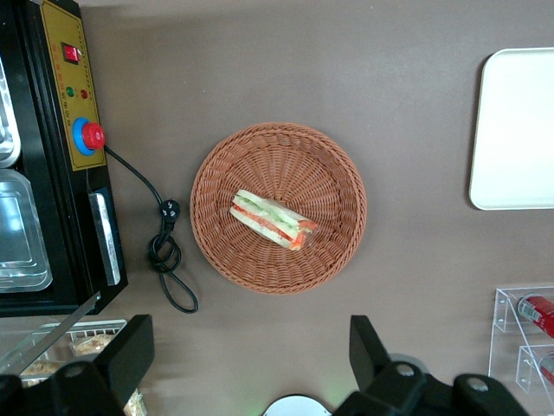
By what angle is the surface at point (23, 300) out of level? 35°
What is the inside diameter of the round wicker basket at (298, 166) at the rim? 273 mm
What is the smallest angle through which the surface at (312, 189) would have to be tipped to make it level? 2°
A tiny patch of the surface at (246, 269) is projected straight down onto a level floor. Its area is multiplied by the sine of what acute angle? 36°
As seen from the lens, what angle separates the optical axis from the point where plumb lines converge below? 13°
